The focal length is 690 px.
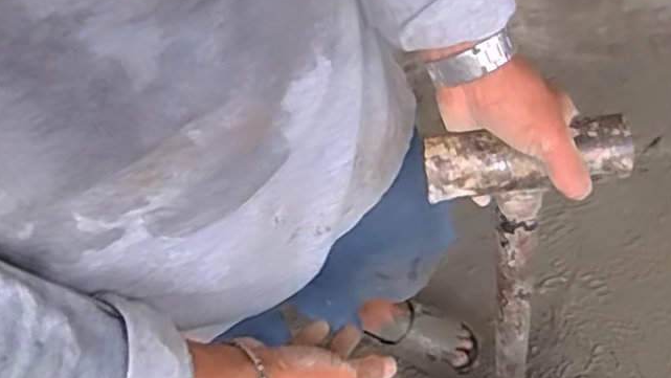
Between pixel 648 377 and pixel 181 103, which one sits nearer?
pixel 181 103

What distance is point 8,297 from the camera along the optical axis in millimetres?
363

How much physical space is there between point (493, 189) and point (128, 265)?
242 millimetres

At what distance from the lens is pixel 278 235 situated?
502 mm

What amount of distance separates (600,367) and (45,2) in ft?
3.846

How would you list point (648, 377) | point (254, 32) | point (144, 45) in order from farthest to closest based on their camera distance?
point (648, 377) → point (254, 32) → point (144, 45)

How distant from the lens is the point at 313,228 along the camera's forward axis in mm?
526

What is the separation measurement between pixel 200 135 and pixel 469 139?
198 millimetres

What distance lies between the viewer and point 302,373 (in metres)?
0.451

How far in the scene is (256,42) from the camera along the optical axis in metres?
0.359

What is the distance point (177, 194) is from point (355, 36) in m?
0.168

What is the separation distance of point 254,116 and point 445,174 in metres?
0.151

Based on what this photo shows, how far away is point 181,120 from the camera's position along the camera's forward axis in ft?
1.088

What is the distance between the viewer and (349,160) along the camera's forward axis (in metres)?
0.512

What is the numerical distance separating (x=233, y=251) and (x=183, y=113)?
6.41 inches

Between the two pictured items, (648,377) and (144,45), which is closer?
(144,45)

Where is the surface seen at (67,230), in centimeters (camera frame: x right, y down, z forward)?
(-13.3, 2.3, 37.6)

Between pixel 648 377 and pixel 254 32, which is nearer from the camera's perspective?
pixel 254 32

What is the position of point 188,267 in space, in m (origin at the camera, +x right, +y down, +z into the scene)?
(-0.092, 0.052, 0.460)

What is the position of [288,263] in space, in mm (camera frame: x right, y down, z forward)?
(-33, 57, 523)

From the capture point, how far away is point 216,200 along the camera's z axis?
0.415 metres

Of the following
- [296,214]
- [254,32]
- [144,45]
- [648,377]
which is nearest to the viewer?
[144,45]

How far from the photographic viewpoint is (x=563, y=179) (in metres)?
0.441
